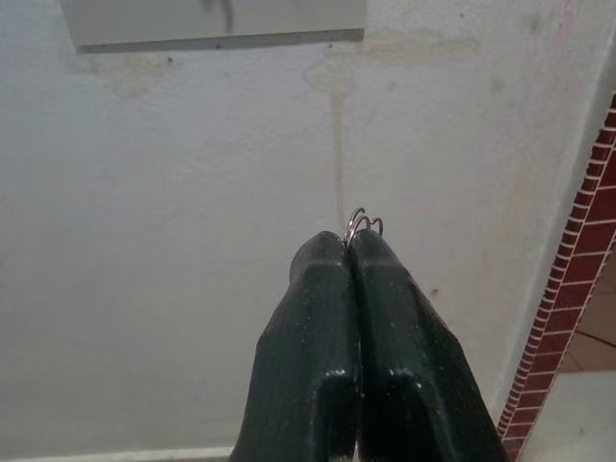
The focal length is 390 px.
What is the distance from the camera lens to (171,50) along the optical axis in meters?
0.41

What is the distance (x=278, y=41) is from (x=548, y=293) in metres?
0.49

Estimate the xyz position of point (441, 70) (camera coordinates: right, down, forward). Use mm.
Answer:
(147, -171, 426)

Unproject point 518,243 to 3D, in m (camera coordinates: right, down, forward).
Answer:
(0.296, 0.023, 0.545)

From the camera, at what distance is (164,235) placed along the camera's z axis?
528 mm

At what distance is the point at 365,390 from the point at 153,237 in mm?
517

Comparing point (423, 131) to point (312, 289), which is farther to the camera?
point (423, 131)

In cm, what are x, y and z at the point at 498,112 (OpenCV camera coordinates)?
(22.2, -13.3, 45.2)

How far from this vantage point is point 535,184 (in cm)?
50.1

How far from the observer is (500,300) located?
59.9cm

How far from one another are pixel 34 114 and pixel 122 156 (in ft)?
0.34

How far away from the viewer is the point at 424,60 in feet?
1.38

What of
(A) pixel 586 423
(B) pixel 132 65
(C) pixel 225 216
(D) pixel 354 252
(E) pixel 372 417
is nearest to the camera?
(E) pixel 372 417

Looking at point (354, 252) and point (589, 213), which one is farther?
point (589, 213)

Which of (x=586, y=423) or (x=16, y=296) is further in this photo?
(x=586, y=423)

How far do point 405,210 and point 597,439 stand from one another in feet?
2.55

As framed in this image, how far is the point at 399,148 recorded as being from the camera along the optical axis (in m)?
0.47

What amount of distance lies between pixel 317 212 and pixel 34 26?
0.36 m

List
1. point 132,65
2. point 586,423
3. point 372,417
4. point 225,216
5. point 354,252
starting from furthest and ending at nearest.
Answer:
point 586,423 > point 225,216 > point 132,65 > point 354,252 > point 372,417

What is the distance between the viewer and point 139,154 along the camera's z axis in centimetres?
47.0

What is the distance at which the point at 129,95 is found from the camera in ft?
1.42

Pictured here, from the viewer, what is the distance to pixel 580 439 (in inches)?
33.63

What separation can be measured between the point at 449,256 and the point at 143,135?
43.3 cm
